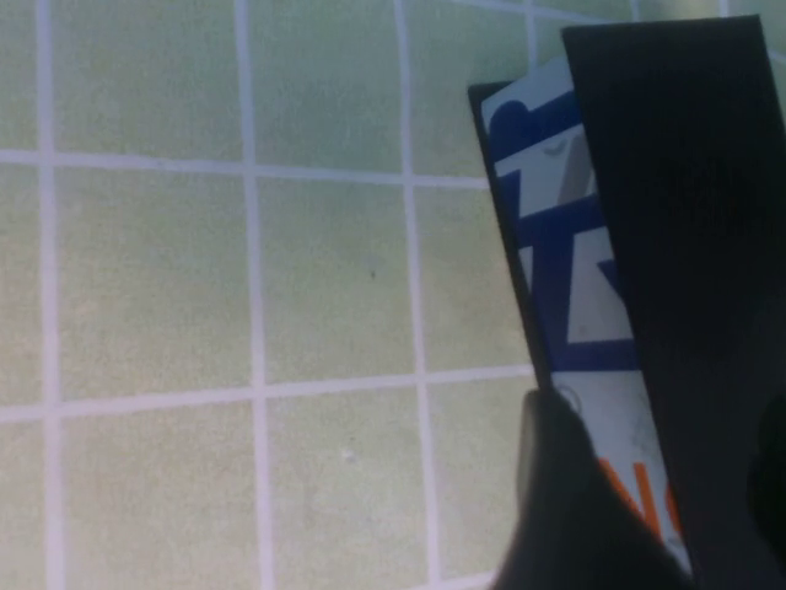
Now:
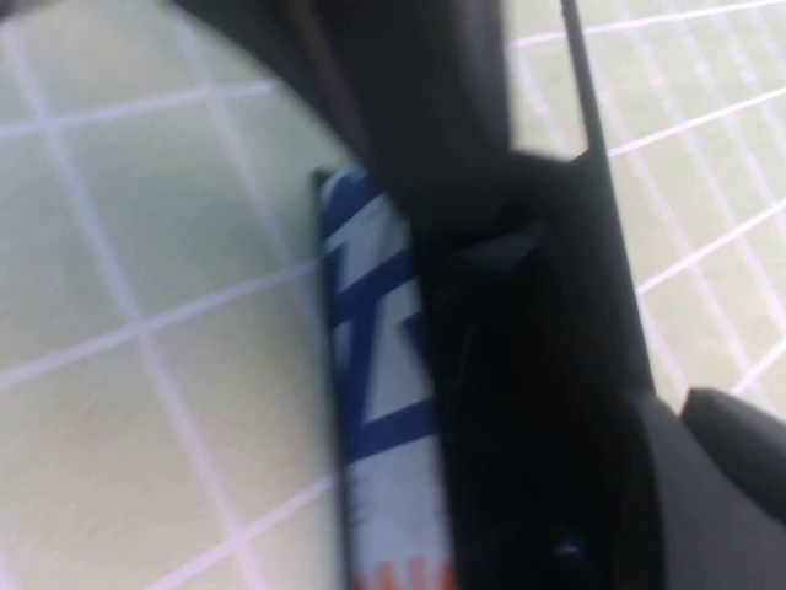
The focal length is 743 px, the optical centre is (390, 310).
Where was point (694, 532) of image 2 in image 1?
on the gripper
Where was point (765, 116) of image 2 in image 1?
out of view
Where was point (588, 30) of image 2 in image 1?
out of view
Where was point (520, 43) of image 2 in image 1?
out of view
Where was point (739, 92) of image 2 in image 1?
out of view
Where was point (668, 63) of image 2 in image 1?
out of view
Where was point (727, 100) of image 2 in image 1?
out of view
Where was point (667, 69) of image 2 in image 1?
out of view
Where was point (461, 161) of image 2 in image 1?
out of view
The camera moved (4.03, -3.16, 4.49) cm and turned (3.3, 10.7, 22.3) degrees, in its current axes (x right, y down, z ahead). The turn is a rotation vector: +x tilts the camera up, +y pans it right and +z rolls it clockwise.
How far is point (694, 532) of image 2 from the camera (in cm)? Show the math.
In image 1: it moves with the camera, so can't triangulate
Estimated depth: about 7.6 cm
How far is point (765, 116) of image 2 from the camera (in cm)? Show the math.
In image 1: out of view, so can't triangulate
Estimated depth: about 34.6 cm
